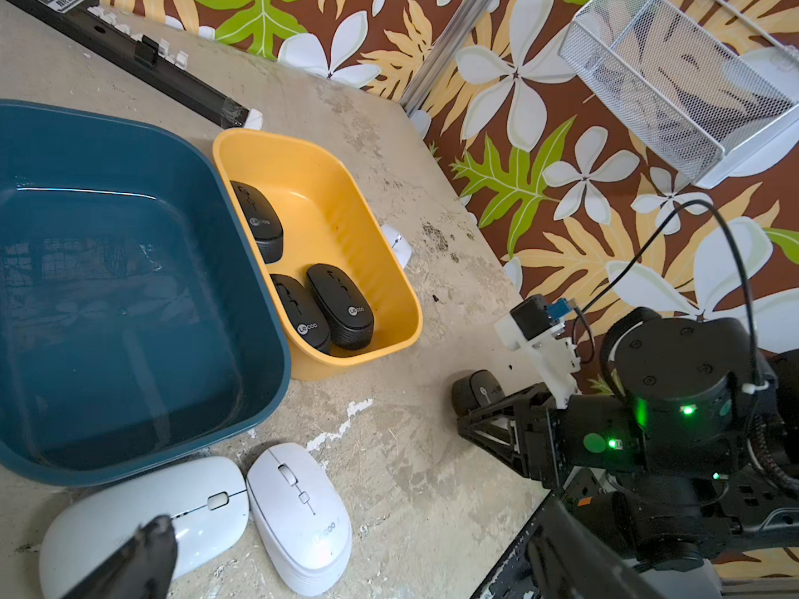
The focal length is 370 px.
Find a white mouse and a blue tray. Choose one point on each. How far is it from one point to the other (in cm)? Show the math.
White mouse: at (297, 504), depth ≈ 26.1 cm
Blue tray: at (122, 347), depth ≈ 27.0 cm
Gap across the image ≈ 16.4 cm
Depth gap = 27.0 − 26.1 = 0.9 cm
Straight-line distance = √(gap across the image² + depth gap²) = √(16.4² + 0.9²) = 16.4 cm
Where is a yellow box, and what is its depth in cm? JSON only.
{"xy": [300, 177], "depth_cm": 44.5}
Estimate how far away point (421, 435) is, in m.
0.393
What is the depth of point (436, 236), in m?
0.621
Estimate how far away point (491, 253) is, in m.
0.708
